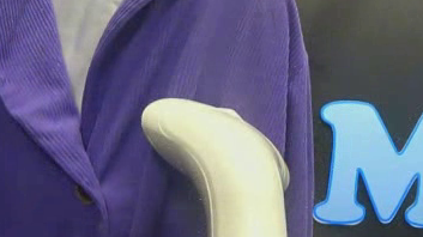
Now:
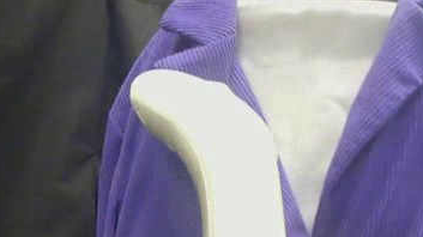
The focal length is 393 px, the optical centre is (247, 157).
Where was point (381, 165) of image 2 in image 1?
[140, 49]
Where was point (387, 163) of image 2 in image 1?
[145, 47]
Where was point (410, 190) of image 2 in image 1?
[164, 70]
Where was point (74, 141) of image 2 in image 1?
out of view
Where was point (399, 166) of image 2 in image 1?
[155, 49]
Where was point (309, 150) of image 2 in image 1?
[86, 43]
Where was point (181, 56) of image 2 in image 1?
out of view
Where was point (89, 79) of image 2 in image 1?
out of view
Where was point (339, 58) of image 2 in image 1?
out of view
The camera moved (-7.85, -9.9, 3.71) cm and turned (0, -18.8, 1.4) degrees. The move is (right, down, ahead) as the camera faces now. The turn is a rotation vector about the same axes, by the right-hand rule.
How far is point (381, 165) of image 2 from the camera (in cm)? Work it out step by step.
In image 1: (140, 49)
Lens distortion: too large to triangulate
Depth ≈ 25.2 cm
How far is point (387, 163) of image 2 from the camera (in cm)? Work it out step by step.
In image 1: (145, 47)
Lens distortion: too large to triangulate
Depth ≈ 25.0 cm
